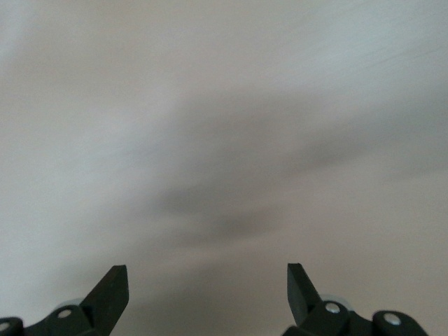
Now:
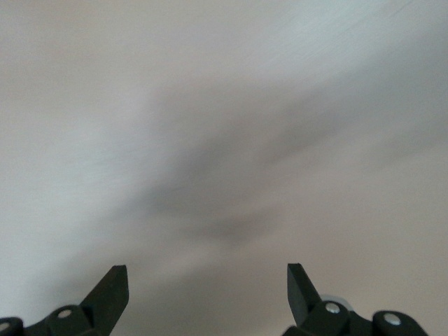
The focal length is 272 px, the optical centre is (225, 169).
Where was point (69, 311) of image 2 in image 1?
on the gripper
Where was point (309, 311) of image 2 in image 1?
on the gripper
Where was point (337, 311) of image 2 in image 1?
on the gripper
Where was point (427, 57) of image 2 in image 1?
out of view
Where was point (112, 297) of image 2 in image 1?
on the gripper
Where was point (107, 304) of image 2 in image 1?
on the gripper
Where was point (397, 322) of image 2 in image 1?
on the gripper
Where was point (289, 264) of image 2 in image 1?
on the gripper
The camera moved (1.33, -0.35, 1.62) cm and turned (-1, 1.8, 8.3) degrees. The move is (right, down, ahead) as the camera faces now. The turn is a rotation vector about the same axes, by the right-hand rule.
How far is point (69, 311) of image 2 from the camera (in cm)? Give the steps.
Same point in image 1: it moves with the camera, so can't triangulate
Depth ≈ 10.3 cm
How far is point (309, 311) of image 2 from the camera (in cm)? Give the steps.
Same point in image 1: it moves with the camera, so can't triangulate
Depth ≈ 10.9 cm
